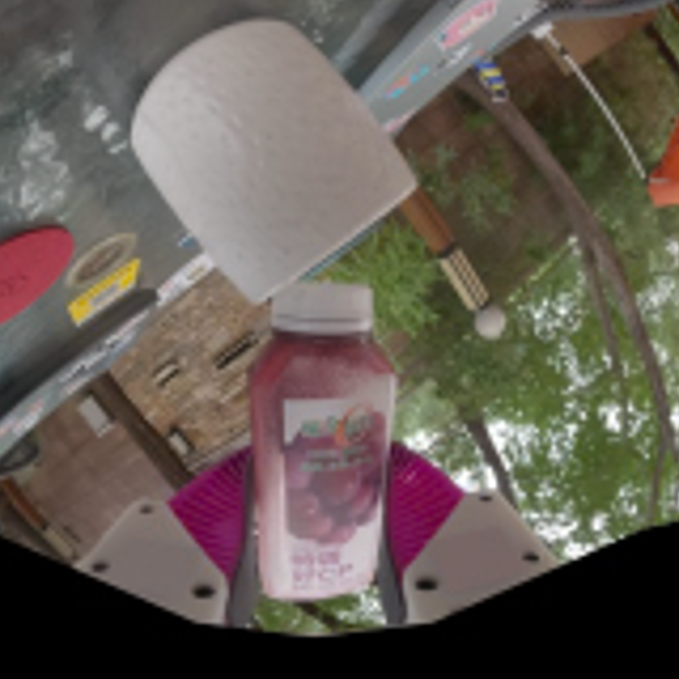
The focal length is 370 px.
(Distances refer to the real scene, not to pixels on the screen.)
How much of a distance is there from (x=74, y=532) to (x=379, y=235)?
577.7 centimetres

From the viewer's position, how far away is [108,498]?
3554 millimetres

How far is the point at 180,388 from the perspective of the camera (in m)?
3.40

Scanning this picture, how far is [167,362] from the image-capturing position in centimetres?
333.2

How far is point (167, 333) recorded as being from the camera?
10.701 feet

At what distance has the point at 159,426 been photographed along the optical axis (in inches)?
137.09

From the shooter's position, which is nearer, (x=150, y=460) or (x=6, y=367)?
(x=6, y=367)

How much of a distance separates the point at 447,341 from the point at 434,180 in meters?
1.42

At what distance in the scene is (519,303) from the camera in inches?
122.39

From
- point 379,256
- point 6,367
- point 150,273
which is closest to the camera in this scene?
point 6,367

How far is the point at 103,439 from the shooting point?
337.9cm

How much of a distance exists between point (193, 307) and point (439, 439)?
2.77 metres

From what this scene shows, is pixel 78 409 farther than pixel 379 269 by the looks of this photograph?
Yes

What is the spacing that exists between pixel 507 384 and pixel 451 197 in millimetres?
1812

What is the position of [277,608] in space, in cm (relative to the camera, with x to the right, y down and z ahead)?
(-63.1, 314.9, 335.7)

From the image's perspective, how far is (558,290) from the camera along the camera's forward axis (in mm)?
3121

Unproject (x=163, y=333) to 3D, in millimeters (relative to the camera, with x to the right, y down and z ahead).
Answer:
(-1670, -31, 3258)

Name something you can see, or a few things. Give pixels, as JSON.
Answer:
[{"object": "small bottle", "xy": [320, 434]}, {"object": "grey glossy table", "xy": [53, 40]}, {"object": "red disc", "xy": [10, 277]}, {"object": "white cup", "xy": [256, 146]}]
